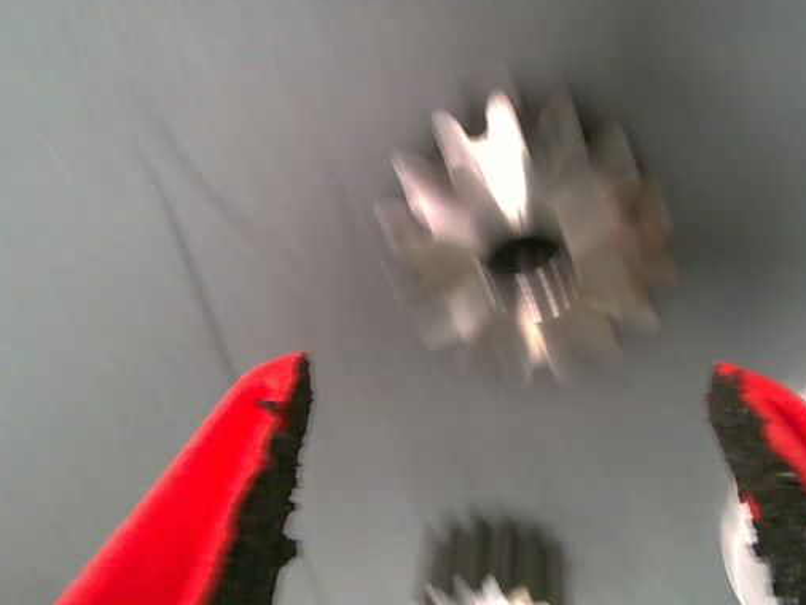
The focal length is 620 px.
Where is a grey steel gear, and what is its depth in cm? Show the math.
Position in the image: (485, 255)
Endpoints: (393, 283), (657, 192)
Span in pixels = sqrt((657 - 393)**2 + (283 - 192)**2) = 279 px
Actual span ~ 6.3 cm
Depth = focal length * actual span / span in pixels = 620 * 6.3 / 279 = 14.0 cm
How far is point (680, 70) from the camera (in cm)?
12.2
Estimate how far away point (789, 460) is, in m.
0.077
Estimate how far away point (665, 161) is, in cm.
12.9
